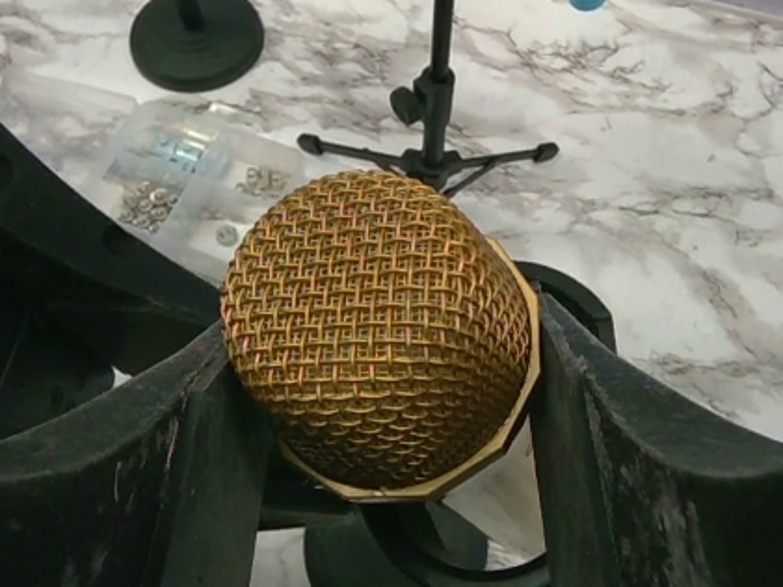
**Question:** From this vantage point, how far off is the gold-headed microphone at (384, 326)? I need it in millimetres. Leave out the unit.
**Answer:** 110

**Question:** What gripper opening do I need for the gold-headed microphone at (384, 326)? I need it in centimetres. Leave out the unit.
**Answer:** 5.6

